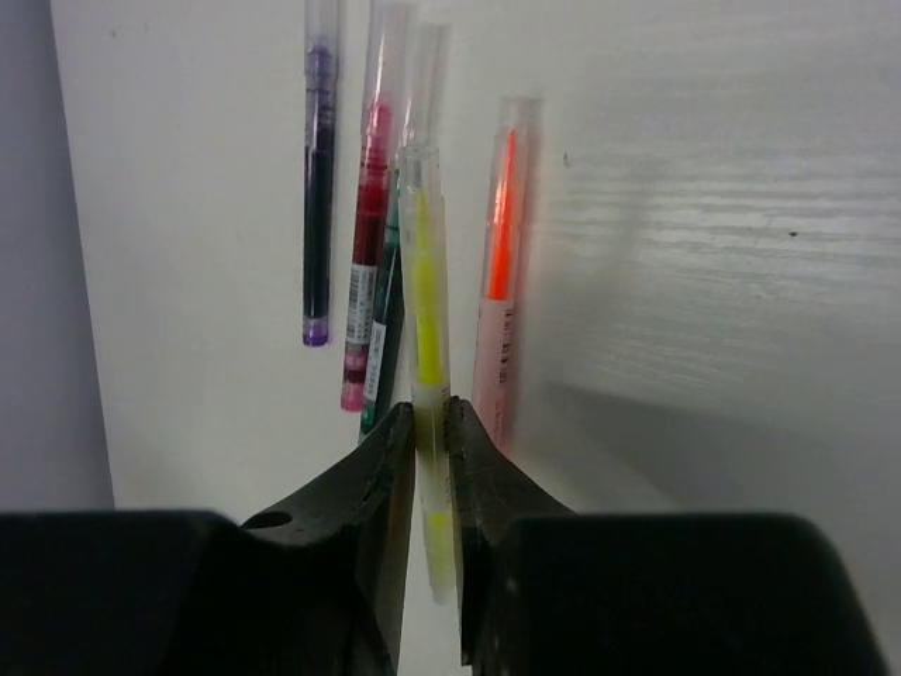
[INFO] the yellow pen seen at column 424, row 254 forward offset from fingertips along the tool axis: 0.4in
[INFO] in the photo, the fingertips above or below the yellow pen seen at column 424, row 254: below
